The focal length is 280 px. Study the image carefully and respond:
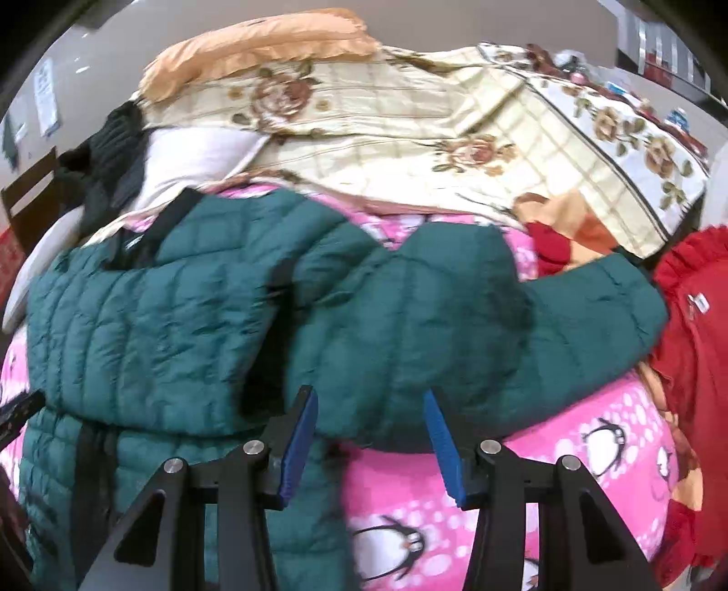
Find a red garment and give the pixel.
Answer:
(691, 345)

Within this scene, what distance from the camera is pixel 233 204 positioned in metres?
0.252

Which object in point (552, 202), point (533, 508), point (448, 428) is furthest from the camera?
point (552, 202)

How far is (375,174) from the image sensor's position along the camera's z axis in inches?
23.63

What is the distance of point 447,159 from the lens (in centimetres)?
65.1

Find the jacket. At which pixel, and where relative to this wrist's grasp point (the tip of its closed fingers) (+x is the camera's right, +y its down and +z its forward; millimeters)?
(149,336), offset (-157, -26, 29)

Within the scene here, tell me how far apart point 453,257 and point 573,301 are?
16.0 centimetres

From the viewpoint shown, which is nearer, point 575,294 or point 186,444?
point 186,444

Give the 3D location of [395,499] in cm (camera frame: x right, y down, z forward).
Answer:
(2.0, 12.5, 17.0)

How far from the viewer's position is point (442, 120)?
2.135 feet

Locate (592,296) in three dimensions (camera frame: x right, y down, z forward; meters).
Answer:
(0.228, -0.026, 0.215)

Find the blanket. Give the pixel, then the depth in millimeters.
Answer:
[546,436], 175 millimeters

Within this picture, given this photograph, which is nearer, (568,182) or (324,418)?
(324,418)

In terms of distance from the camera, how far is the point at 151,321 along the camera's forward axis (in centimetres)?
16.1

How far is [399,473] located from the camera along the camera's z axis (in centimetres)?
18.1

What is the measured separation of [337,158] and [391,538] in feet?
2.546

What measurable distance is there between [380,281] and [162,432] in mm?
211

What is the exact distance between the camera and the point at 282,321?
0.586 ft

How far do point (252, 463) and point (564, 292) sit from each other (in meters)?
0.297

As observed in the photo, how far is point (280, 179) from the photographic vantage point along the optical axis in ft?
1.223
